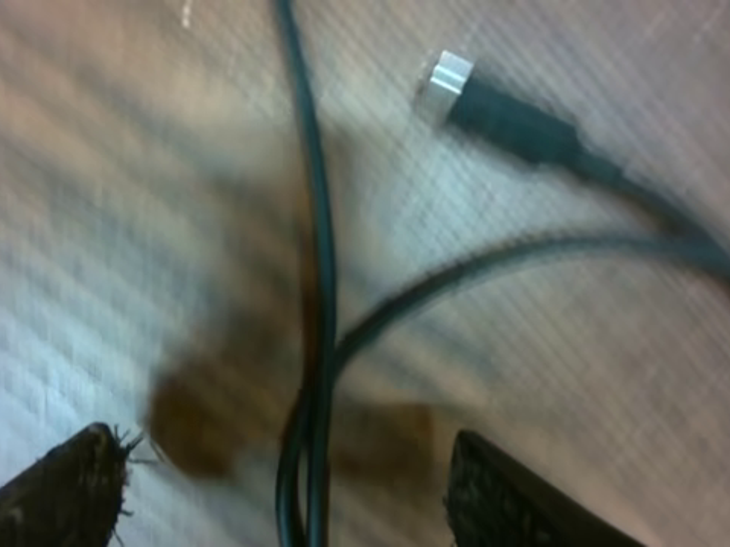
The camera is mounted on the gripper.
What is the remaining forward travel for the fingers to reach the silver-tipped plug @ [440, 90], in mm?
35 millimeters
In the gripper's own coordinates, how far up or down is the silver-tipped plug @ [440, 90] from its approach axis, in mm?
Up: 63 millimeters
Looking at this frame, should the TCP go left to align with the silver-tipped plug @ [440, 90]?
No
